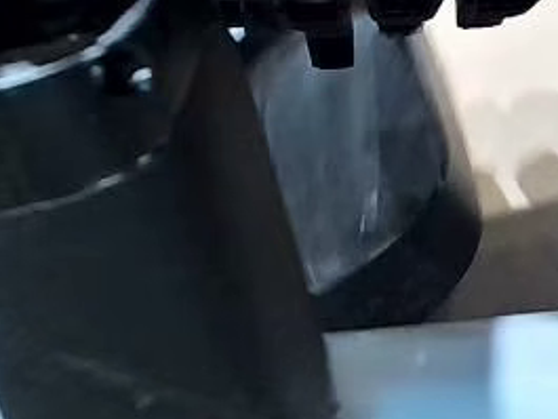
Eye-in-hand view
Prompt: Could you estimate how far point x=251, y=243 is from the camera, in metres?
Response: 0.071 metres

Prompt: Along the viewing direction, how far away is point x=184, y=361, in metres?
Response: 0.072 metres

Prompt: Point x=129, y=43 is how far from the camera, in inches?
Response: 2.4 inches

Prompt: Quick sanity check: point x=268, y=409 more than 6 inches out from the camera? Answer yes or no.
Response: no

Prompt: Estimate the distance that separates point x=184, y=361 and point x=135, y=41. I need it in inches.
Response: 1.4 inches

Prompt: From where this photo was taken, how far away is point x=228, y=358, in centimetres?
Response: 7.3 centimetres

